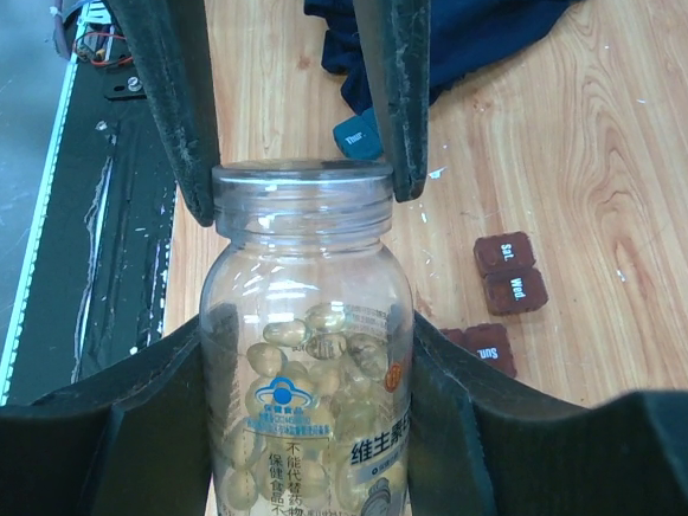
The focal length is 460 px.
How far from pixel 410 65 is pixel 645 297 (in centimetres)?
33.5

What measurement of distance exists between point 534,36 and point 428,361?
420 mm

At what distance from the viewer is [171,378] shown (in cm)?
8.9

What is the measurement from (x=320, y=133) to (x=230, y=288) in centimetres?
34.0

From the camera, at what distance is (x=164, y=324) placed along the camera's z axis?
0.36 meters

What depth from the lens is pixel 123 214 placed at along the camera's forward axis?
0.39m

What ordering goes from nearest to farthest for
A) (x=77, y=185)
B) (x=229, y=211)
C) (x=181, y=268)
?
(x=229, y=211) → (x=181, y=268) → (x=77, y=185)

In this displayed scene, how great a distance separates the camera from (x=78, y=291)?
0.37m

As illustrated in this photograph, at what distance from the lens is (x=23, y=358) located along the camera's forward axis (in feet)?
1.16

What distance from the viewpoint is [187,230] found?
1.266 ft

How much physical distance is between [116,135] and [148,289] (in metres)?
0.16

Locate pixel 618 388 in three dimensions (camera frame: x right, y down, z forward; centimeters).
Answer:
(18.9, 9.0, 32.0)

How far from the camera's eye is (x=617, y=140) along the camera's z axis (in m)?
0.39

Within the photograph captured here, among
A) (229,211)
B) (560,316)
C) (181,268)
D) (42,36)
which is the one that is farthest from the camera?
(42,36)

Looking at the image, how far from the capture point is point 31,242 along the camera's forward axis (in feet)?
1.27

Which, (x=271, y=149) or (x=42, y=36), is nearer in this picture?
(x=271, y=149)

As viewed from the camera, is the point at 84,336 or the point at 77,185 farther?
the point at 77,185

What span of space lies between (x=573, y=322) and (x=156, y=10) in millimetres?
339

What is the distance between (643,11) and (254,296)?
51.7 cm

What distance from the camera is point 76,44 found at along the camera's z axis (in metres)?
0.47

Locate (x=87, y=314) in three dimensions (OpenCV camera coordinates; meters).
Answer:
(-0.207, 0.045, 0.363)

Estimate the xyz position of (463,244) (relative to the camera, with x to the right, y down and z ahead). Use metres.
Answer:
(0.094, -0.011, 0.365)
